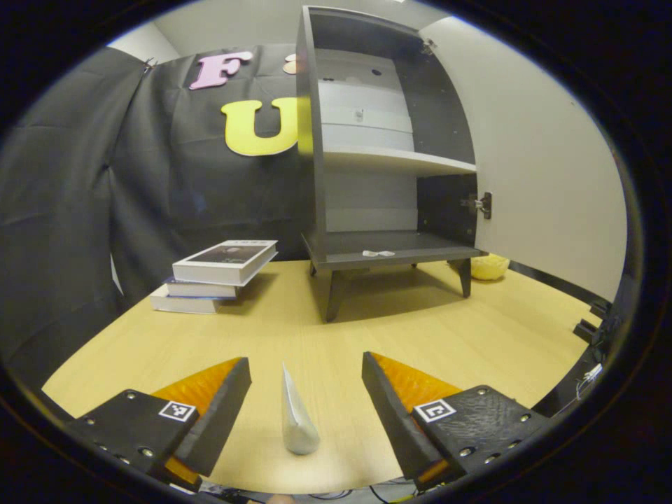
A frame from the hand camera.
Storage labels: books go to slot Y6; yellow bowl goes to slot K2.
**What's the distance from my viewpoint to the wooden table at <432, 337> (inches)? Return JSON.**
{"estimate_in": 14.7}

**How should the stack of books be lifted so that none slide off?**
Support it from underneath, keeping it level

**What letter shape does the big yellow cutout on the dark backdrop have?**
A letter U

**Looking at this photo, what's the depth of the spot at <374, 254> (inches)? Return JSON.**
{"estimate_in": 16.5}

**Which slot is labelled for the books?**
The books go to slot Y6.

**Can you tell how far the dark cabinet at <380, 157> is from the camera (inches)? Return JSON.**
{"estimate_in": 15.0}

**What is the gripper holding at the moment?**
Nothing, its jaws are open

